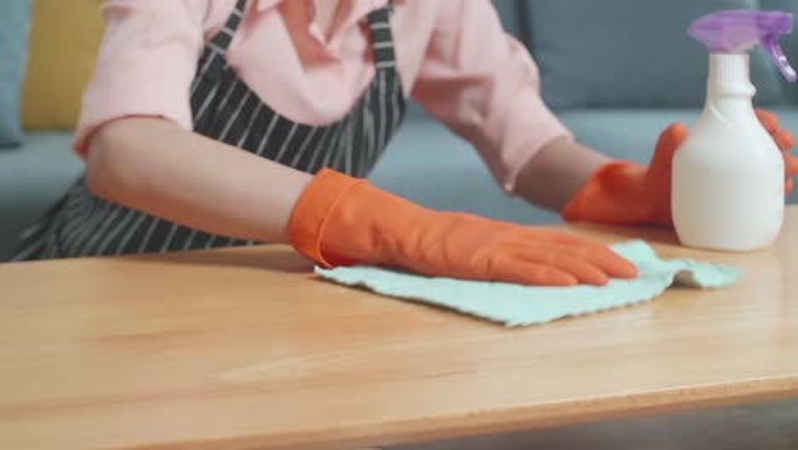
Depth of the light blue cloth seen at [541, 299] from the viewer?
1.42 meters.
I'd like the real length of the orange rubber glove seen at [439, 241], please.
0.28 meters.
